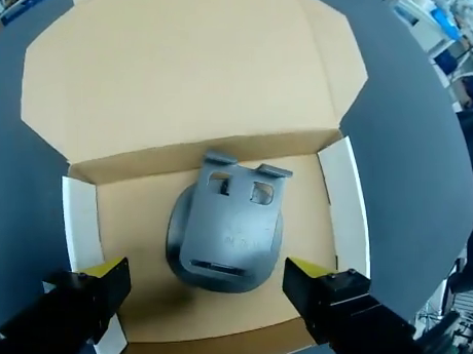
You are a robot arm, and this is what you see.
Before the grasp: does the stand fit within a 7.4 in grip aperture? Yes
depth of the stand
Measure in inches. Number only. 5.6
